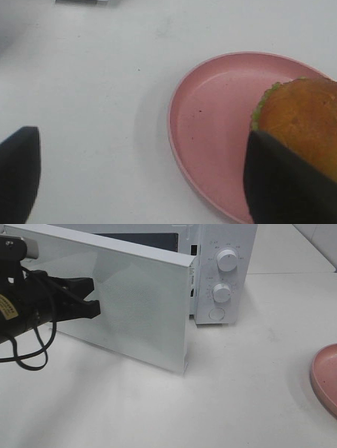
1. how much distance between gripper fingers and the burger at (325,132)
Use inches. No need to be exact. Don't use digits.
Eight inches.
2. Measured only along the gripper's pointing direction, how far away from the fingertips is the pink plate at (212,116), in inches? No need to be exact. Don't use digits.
Ten inches.
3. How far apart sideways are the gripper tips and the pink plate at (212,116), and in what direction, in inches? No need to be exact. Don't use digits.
Three inches right.
